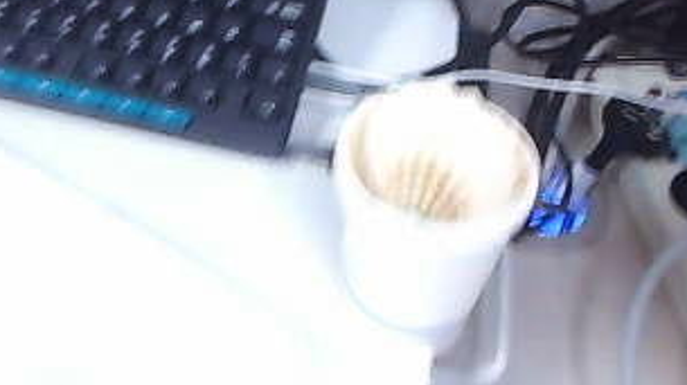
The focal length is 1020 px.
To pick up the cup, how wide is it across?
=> about 7 centimeters
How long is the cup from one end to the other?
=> about 10 centimeters
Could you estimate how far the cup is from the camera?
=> about 40 centimeters
